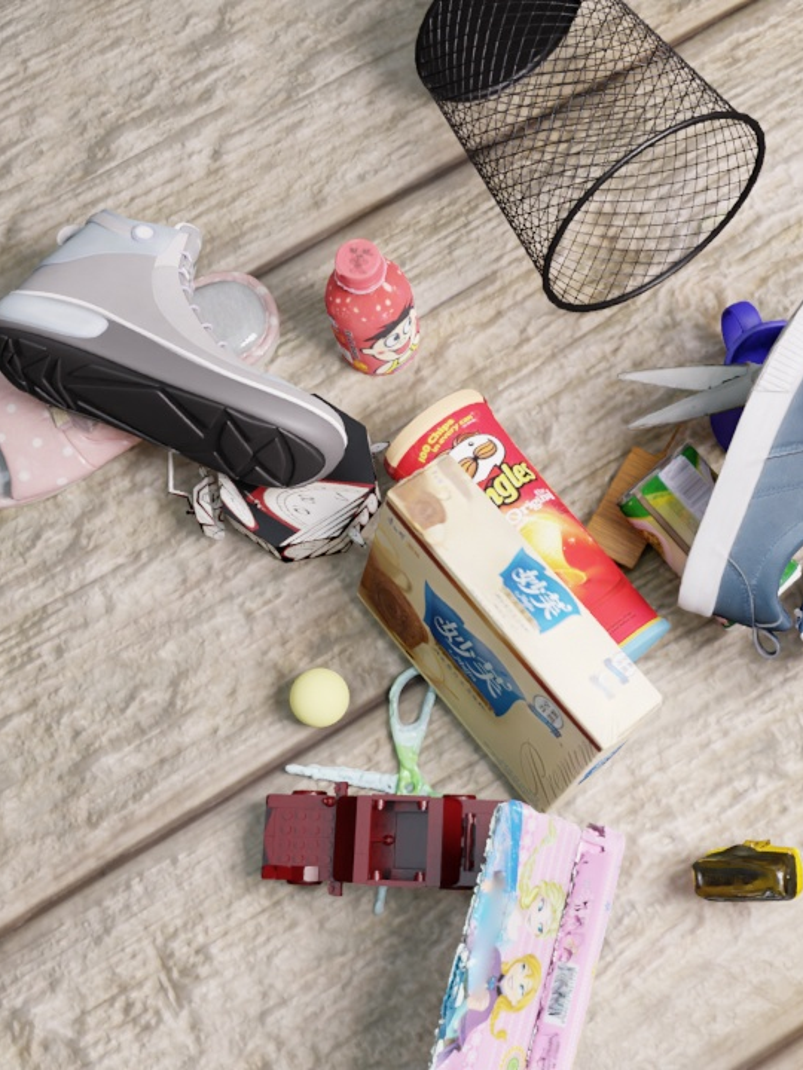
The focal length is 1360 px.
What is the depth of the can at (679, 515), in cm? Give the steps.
Edge pixels: (662, 460), (780, 593)
Real span parallel to the image plane: about 12.2 cm
Span in pixels = sqrt((780 - 662)^2 + (593 - 460)^2) = 178 px
Distance from the camera = focal length * real span / span in pixels = 1360 * 12.2 / 178 = 93.2 cm
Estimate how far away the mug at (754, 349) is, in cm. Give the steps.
Edge pixels: (782, 319), (721, 449)
Real span parallel to the image plane: about 10.2 cm
Span in pixels = sqrt((782 - 721)^2 + (449 - 319)^2) = 144 px
Distance from the camera = focal length * real span / span in pixels = 1360 * 10.2 / 144 = 96.3 cm
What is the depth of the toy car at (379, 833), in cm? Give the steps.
Edge pixels: (263, 835), (484, 850)
Real span parallel to the image plane: about 14.4 cm
Span in pixels = sqrt((484 - 263)^2 + (850 - 835)^2) = 222 px
Distance from the camera = focal length * real span / span in pixels = 1360 * 14.4 / 222 = 88.2 cm
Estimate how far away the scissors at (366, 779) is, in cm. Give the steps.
Edge pixels: (288, 773), (416, 668)
Real span parallel to the image plane: about 11.3 cm
Span in pixels = sqrt((416 - 288)^2 + (773 - 668)^2) = 166 px
Distance from the camera = focal length * real span / span in pixels = 1360 * 11.3 / 166 = 92.6 cm
